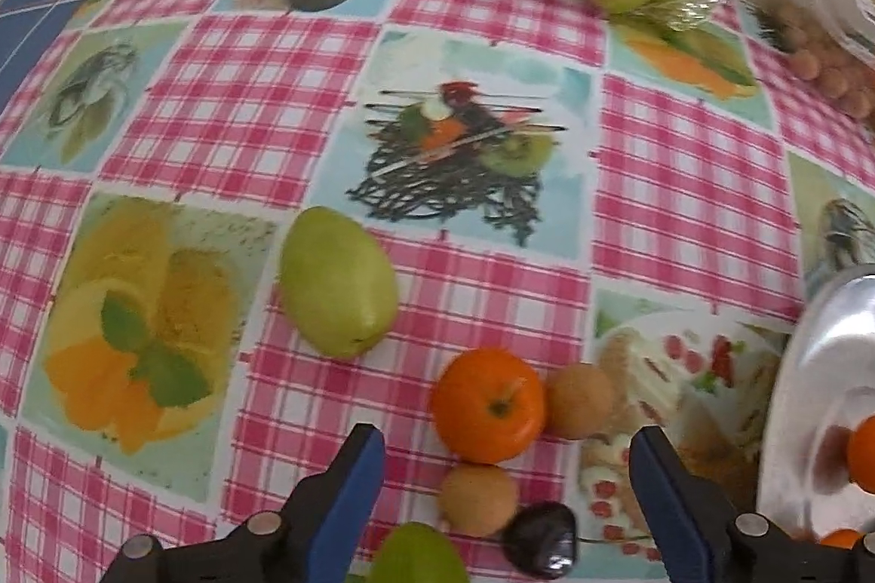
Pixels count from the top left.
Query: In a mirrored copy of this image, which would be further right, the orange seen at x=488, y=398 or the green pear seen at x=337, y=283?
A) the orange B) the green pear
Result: B) the green pear
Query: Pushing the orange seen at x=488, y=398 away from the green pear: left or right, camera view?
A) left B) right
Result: B) right
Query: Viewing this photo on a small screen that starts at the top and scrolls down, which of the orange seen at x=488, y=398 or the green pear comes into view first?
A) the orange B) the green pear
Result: B) the green pear
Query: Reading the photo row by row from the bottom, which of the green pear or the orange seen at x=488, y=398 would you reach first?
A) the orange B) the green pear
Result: A) the orange
